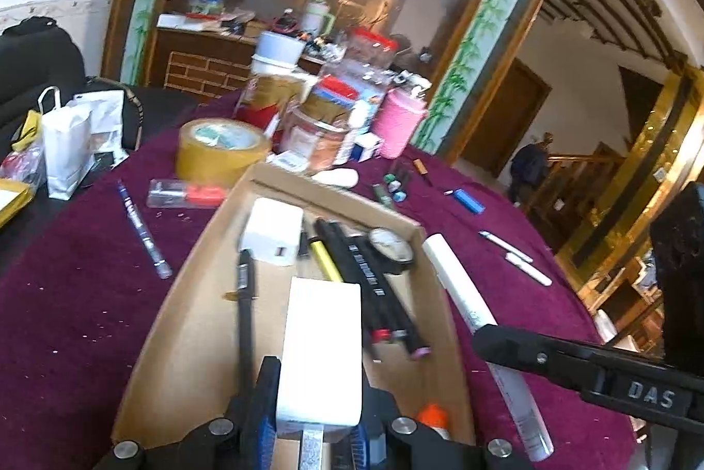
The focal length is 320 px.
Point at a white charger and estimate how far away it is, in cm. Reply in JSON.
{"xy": [322, 352], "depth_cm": 9.3}
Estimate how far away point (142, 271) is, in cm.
22.2
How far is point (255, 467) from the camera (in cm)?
6.6
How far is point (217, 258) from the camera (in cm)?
25.9
